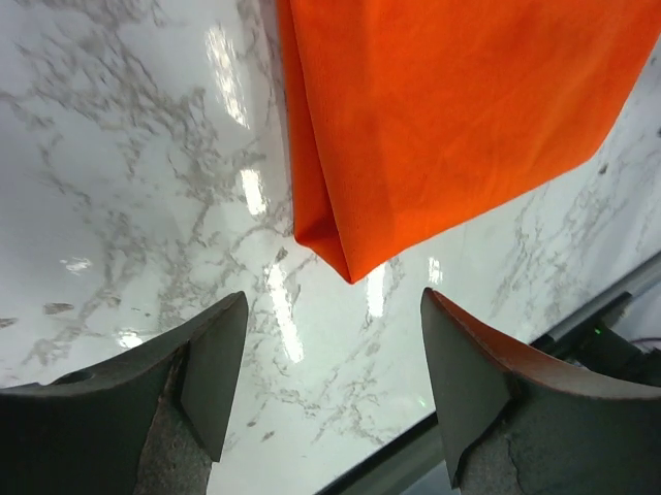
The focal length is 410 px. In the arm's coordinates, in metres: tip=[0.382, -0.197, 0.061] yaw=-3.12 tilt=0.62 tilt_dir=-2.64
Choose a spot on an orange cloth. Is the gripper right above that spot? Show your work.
Orange cloth: pixel (435, 110)
Spot straight below the gripper: (271, 234)
Error right in the image ≈ 0.073 m
Error up in the image ≈ 0.049 m
Image right, in the arm's axes = (cos(yaw), sin(yaw)) = (cos(-3.12), sin(-3.12)) = (-1.000, -0.022)
Image up, in the arm's axes = (-sin(yaw), cos(yaw)) = (0.022, -1.000)
Move = error right * image right + error up * image up = 0.073 * (-1.000, -0.022) + 0.049 * (0.022, -1.000) = (-0.072, -0.051) m
Goal = tip + move = (0.382, -0.197) + (-0.072, -0.051) = (0.310, -0.248) m
Distance to move = sqrt((-0.072)^2 + (-0.051)^2) = 0.088 m
Lined up (within 0.02 m)? 0.088 >= 0.02, so no
